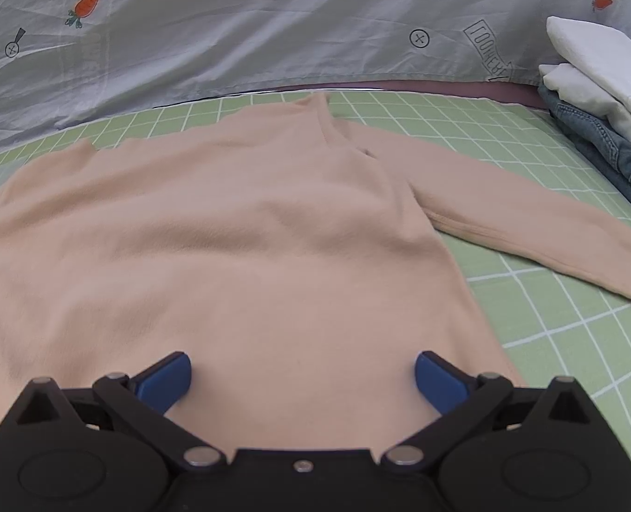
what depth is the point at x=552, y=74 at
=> ~346 millimetres.
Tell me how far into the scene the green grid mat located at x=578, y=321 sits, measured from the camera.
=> ~168 millimetres.
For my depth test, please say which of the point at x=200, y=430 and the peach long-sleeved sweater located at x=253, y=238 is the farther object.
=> The peach long-sleeved sweater located at x=253, y=238.
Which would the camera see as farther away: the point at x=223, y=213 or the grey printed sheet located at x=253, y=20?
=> The grey printed sheet located at x=253, y=20.
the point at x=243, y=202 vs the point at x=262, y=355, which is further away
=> The point at x=243, y=202.
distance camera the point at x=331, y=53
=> ~394 millimetres.
